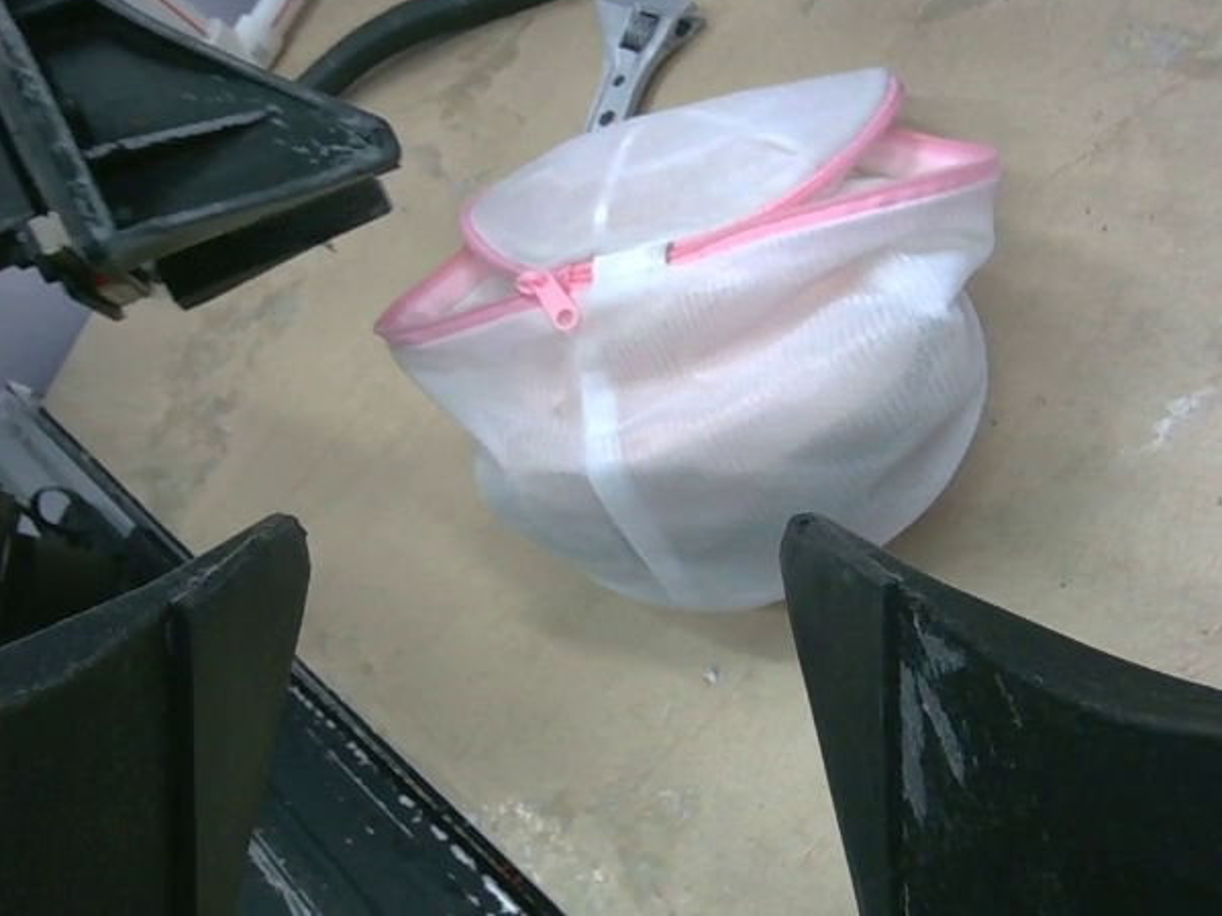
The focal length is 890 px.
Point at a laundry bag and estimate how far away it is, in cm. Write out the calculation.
Position in the image: (690, 335)
Edge pixels: (481, 489), (996, 177)
Size in the image = sqrt((996 - 481)^2 + (489 - 177)^2) = 602 px
Real size: about 16.8 cm
Distance from the camera = focal length * real size / size in the image = 890 * 16.8 / 602 = 24.8 cm
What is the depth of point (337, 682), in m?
0.401
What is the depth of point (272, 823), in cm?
38.6
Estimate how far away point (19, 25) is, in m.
0.206
